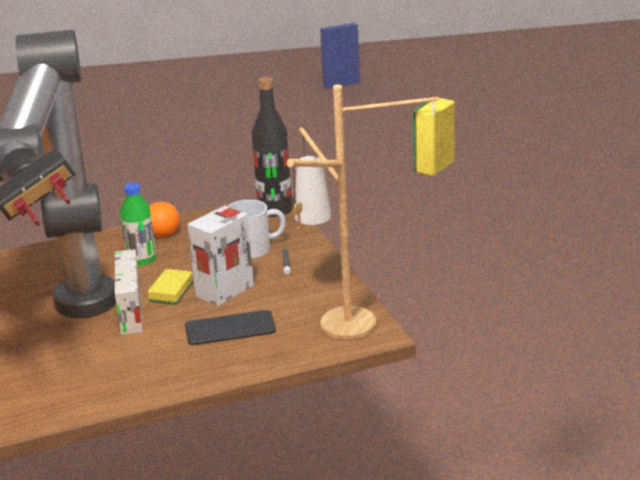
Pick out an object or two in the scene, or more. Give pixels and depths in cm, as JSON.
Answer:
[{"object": "bottle", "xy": [271, 153], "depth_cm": 250.9}, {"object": "sponge", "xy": [433, 136], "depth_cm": 198.2}]

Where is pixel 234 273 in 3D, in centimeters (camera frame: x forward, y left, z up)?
(226.7, 16.2, -6.4)

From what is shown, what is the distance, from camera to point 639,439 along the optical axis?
2889mm

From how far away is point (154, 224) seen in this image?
2482 millimetres

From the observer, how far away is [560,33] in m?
5.62

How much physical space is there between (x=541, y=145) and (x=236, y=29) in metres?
1.74

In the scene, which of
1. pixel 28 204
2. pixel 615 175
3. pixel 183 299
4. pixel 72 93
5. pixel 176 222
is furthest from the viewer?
pixel 615 175

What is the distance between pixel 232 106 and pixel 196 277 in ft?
9.18

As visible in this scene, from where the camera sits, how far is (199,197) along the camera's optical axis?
4221 millimetres

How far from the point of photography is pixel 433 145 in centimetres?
199.0

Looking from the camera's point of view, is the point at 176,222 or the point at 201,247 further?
the point at 176,222

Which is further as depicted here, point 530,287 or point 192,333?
point 530,287

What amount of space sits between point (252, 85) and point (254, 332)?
10.394 feet

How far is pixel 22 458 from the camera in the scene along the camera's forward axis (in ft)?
9.66

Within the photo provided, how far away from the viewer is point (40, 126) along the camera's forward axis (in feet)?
6.71

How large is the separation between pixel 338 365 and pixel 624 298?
1.64m

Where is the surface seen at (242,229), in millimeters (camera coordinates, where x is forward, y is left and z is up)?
(2249, 146, 20)

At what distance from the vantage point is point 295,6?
552.6cm
